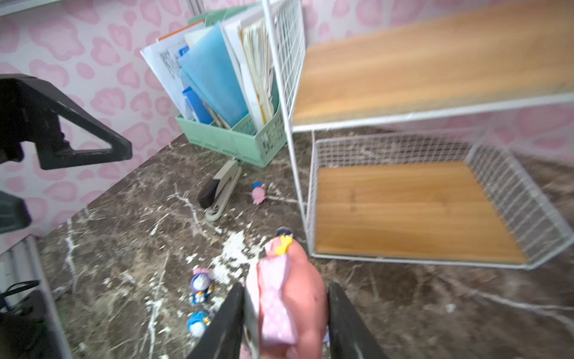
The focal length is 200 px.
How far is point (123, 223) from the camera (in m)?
0.49
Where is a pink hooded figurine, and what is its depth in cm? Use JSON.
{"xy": [258, 193], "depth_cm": 43.5}
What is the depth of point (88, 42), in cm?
51.2
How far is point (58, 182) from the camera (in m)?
0.54
